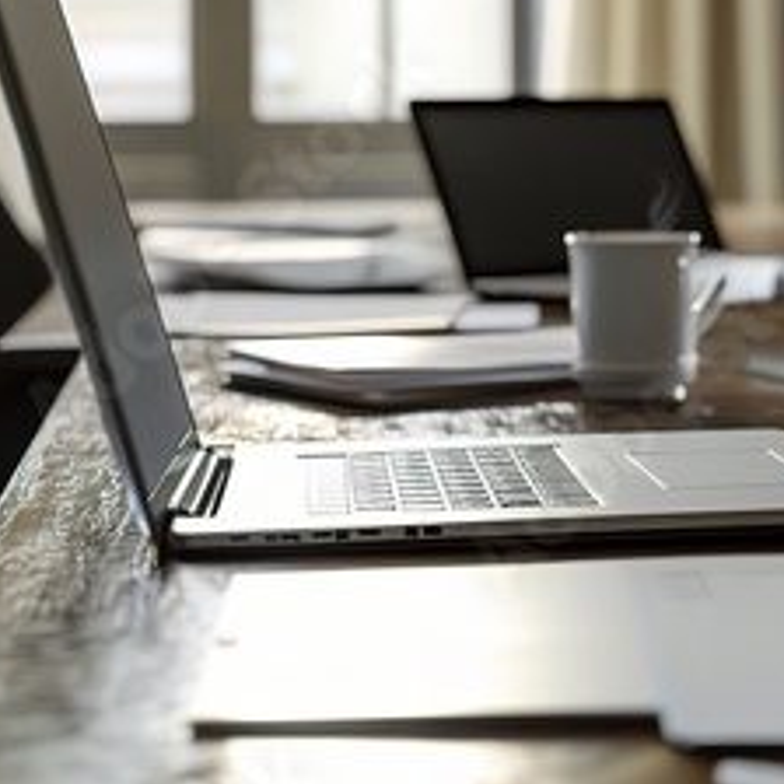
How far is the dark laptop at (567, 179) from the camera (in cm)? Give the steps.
Endpoints: (435, 192), (699, 175)
True size ≈ 21.8 cm
Size in the image = √((699 − 435)² + (192 − 175)²) = 265 px
Focal length ≈ 3540 px
Depth = focal length × true size / size in the image = 3540 × 21.8 / 265 = 291.2 cm
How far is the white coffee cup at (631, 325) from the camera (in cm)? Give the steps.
Endpoints: (631, 231), (631, 398)
True size ≈ 10.1 cm
Size in the image = 398 − 231 = 167 px
Depth = focal length × true size / size in the image = 3540 × 10.1 / 167 = 214.1 cm
